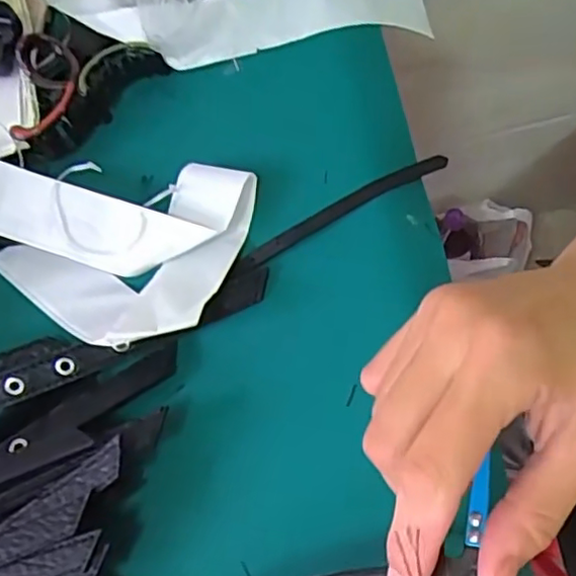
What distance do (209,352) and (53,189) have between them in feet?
0.49

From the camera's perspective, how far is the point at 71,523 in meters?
0.35

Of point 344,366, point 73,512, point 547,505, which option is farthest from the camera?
point 344,366

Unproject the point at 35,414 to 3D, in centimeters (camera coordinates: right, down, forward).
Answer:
(-14.3, 7.6, 41.0)

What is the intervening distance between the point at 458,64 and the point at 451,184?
0.25 m

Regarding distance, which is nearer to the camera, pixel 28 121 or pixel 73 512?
pixel 73 512

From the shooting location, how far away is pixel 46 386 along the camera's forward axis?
1.325ft

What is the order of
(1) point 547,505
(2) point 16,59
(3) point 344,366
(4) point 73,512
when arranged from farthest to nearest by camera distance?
(2) point 16,59, (3) point 344,366, (4) point 73,512, (1) point 547,505

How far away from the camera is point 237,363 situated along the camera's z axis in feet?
1.35

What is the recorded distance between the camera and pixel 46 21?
1.779ft

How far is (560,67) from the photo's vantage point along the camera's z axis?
80.6 cm

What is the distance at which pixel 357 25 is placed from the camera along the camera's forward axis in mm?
494

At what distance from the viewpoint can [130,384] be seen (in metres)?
0.40

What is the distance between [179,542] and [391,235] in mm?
226

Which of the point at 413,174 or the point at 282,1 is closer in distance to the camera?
the point at 413,174

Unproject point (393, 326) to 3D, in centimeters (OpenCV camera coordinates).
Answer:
(7.1, 2.5, 41.0)

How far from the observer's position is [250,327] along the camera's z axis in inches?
16.44

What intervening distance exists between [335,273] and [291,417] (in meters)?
0.10

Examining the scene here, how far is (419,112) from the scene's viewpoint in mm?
853

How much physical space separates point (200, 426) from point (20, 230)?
17.4 cm

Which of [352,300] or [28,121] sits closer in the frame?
[352,300]

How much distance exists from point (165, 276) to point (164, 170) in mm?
144

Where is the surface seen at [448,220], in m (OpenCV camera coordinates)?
(0.261, -0.107, 0.997)
